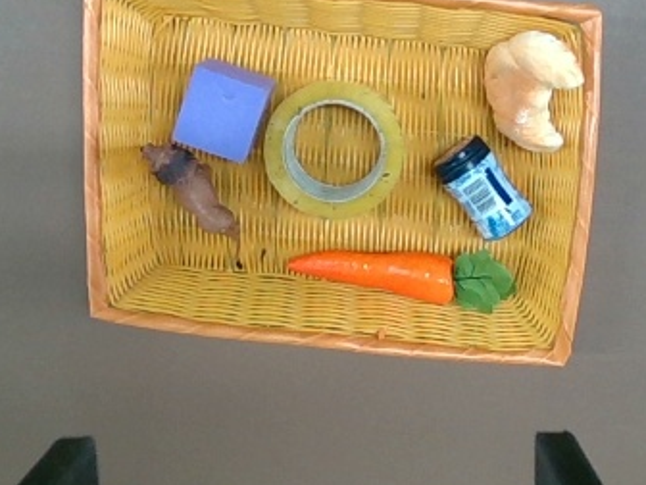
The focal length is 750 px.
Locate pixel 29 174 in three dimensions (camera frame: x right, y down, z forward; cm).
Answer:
(-25.6, -6.1, 66.2)

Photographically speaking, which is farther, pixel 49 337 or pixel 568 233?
pixel 49 337

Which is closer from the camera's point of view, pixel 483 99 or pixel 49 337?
pixel 483 99

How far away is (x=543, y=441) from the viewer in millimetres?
144

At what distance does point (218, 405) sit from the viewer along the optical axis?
27.46 inches

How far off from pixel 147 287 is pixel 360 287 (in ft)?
0.592

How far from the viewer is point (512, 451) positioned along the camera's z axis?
0.683 m

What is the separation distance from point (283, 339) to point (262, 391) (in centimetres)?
9.8

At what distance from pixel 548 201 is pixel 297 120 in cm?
21.5

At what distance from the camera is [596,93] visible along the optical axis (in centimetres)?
54.2

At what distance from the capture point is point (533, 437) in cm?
67.9

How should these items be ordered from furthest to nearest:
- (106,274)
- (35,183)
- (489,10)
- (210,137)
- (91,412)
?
(91,412), (35,183), (106,274), (210,137), (489,10)

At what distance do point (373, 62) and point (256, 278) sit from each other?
21.0 cm

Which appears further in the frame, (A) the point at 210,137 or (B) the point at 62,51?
(B) the point at 62,51

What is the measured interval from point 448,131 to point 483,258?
0.110m

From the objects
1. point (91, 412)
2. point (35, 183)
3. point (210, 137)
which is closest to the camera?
point (210, 137)

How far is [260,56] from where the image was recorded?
610mm

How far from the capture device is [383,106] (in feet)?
1.910

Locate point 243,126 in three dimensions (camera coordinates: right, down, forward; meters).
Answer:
(-0.061, -0.090, 0.571)

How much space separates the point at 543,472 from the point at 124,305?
1.711 ft

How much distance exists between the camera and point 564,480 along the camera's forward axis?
0.129 metres

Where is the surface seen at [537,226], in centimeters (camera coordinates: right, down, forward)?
(17.8, -1.4, 61.0)

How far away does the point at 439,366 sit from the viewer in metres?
0.670
